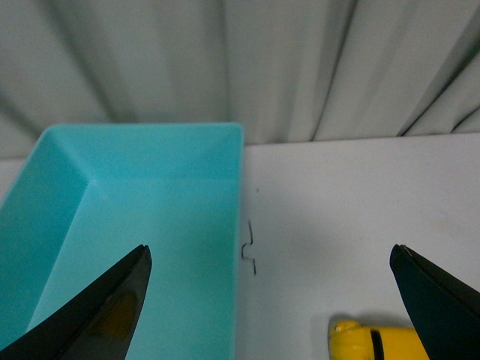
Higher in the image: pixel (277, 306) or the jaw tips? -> In the image, the jaw tips appear higher than pixel (277, 306).
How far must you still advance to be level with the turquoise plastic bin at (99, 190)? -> 11.4 inches more.
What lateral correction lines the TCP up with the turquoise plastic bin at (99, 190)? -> Maybe 8.3 inches to the left.
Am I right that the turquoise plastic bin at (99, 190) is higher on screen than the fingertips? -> Yes.
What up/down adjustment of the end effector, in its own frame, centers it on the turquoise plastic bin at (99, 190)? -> Go 6.0 inches down.
